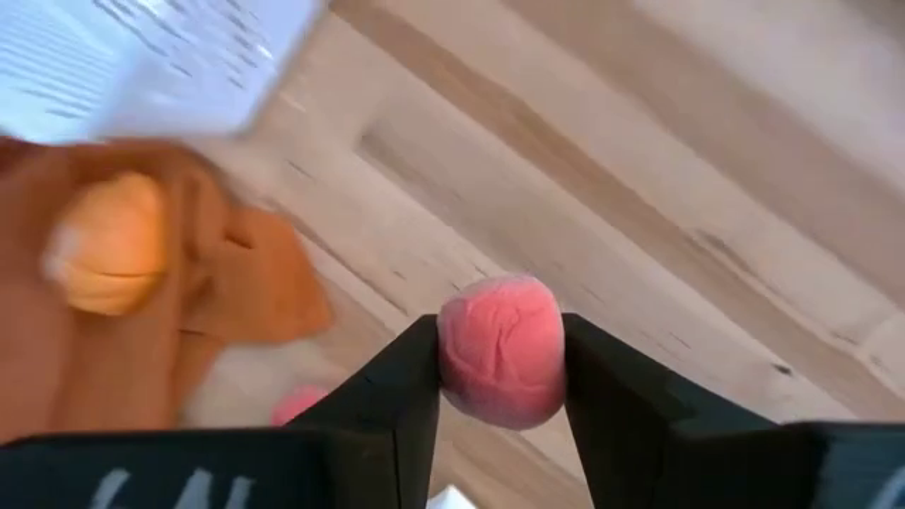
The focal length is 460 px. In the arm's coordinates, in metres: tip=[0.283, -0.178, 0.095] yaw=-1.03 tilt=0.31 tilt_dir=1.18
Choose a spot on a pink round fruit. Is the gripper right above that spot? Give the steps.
Pink round fruit: at (501, 351)
Spot straight below the gripper: (506, 333)
Error right in the image ~ 0.001 m
Error up in the image ~ 0.003 m
Image right, in the arm's axes = (cos(yaw), sin(yaw)) = (cos(-1.03), sin(-1.03)) = (0.515, -0.857)
Image up, in the arm's axes = (-sin(yaw), cos(yaw)) = (0.857, 0.515)
Move = error right * image right + error up * image up = 0.001 * (0.515, -0.857) + 0.003 * (0.857, 0.515) = (0.003, 0.001) m
Goal = tip + move = (0.283, -0.178) + (0.003, 0.001) = (0.286, -0.177) m
Length of the move = sqrt(0.003**2 + 0.001**2) = 0.003 m
Lined up (within 0.02 m)? 0.003 < 0.02, so yes
